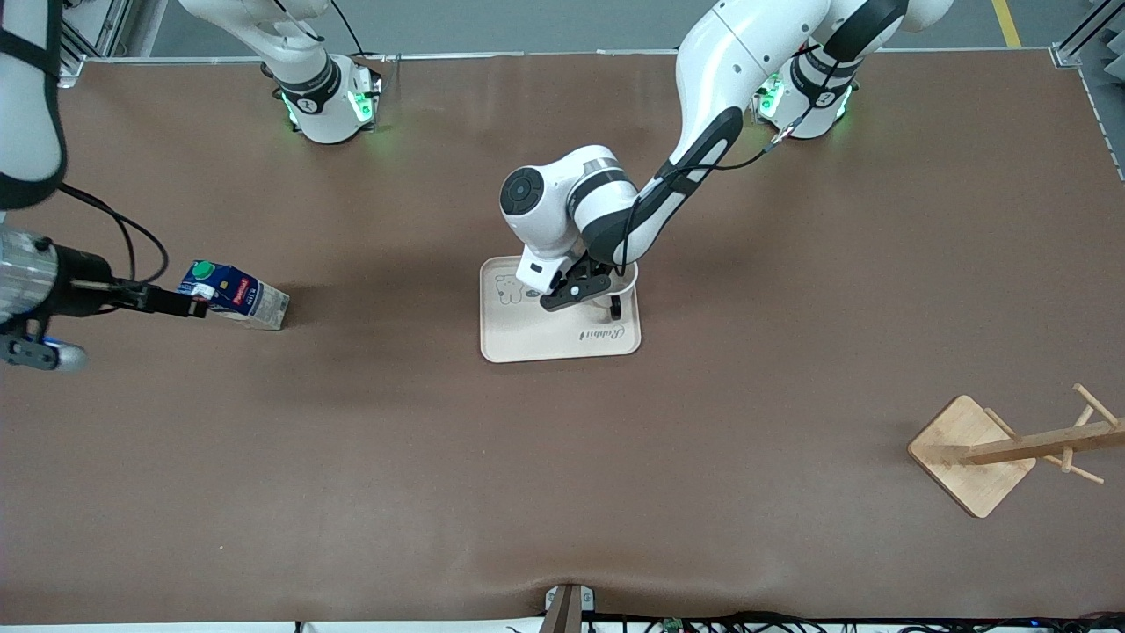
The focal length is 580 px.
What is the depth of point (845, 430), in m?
1.042
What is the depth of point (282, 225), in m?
1.217
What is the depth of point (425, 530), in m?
1.001
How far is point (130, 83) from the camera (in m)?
1.351
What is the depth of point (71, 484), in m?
1.038
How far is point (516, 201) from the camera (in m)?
0.760
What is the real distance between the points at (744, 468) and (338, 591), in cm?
72.6
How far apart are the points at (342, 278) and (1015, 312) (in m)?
1.326
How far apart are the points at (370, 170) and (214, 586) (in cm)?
84.1
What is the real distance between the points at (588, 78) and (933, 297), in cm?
85.8
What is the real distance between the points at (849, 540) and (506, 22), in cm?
230.9
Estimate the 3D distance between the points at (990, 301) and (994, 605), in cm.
54.6
